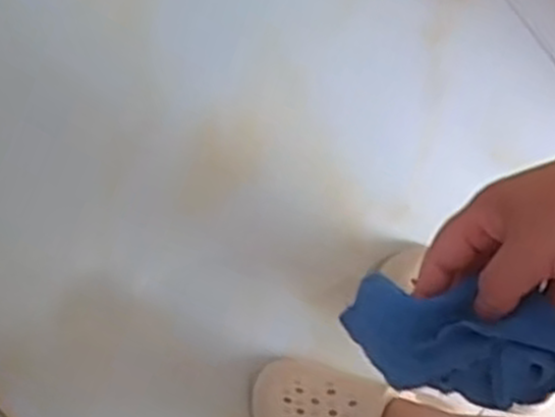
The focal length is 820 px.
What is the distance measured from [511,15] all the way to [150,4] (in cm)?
45.5

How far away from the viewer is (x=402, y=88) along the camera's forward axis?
105.5 cm

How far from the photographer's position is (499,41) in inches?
42.14

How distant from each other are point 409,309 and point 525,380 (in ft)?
0.218

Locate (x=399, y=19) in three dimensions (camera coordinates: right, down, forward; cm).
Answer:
(15.3, -23.4, 105.2)

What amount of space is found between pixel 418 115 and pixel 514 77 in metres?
0.136

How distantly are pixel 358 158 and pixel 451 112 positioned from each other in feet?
0.439

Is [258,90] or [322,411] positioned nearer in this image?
[322,411]

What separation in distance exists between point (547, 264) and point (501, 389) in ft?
0.245

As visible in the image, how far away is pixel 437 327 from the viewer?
41.1cm

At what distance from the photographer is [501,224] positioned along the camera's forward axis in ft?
1.288

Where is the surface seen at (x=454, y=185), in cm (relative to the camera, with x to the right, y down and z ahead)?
(21.9, -2.8, 102.3)

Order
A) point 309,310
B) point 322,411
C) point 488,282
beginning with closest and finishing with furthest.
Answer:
1. point 488,282
2. point 322,411
3. point 309,310

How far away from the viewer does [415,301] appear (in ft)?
1.368

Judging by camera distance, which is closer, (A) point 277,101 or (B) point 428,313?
(B) point 428,313

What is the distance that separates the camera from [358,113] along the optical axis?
1040 millimetres

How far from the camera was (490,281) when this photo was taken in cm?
39.9

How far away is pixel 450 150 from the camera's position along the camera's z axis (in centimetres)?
103.7

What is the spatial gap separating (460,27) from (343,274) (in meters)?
0.348

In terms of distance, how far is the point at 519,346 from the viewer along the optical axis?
0.391 meters

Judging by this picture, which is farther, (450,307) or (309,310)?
(309,310)

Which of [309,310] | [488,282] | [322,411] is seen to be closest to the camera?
[488,282]

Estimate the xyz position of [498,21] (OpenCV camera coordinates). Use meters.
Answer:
(0.280, -0.234, 1.067)
